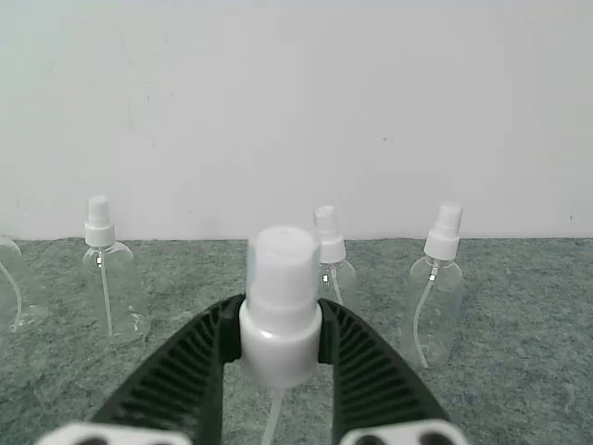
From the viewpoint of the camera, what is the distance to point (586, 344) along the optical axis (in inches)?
12.76

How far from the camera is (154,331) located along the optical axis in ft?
1.233

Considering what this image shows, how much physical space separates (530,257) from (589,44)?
20.0 cm

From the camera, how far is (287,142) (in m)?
0.440

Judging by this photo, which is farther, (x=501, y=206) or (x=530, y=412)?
(x=501, y=206)

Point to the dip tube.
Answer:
(272,413)

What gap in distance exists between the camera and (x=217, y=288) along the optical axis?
417 mm

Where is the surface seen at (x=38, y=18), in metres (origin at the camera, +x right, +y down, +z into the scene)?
(-0.241, -0.191, 0.396)

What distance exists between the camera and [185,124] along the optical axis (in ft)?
1.439

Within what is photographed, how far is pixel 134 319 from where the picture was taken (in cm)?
35.1

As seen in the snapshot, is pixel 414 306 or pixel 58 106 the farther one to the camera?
pixel 58 106

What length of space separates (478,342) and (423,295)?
0.089 meters

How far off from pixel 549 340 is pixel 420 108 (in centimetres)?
23.3

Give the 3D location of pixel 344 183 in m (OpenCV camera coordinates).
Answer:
(0.056, -0.040, 0.458)

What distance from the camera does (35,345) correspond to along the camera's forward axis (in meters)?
0.365

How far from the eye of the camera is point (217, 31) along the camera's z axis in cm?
38.7

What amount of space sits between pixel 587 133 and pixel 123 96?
0.462 m
